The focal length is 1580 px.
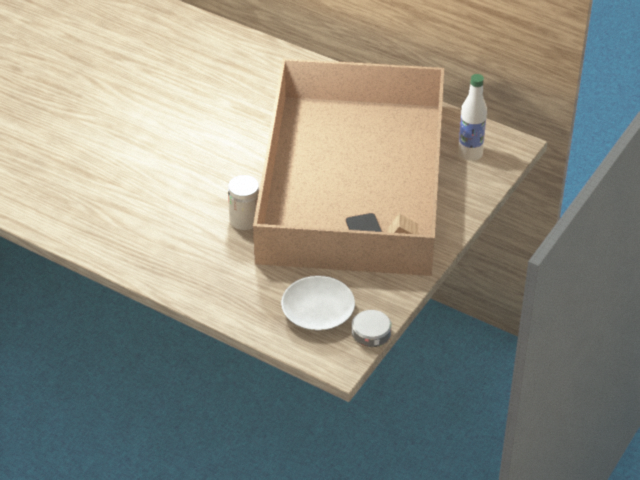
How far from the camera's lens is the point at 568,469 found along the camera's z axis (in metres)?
3.671

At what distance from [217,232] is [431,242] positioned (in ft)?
1.677

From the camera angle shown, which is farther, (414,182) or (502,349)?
(502,349)

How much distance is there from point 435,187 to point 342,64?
49.5cm

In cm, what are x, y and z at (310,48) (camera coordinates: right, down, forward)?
(-2.6, -52.2, 430.0)

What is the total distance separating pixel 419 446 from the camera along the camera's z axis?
4279mm

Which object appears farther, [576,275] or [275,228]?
[275,228]

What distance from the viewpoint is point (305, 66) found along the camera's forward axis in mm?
3908

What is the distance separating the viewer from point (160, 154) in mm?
3830

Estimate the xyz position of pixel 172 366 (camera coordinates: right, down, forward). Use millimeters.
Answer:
(-419, 359, 4480)

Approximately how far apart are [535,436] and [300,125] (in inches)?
42.52

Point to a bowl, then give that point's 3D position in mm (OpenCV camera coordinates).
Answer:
[318, 302], at (-3, 138, 3474)

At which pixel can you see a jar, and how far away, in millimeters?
(242,202), 3575 millimeters

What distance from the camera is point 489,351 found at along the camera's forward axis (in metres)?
4.524

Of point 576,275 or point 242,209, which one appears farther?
point 242,209

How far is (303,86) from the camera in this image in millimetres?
3953

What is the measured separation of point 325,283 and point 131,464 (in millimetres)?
1034

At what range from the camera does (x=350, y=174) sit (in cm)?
377.6

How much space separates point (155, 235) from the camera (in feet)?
11.907
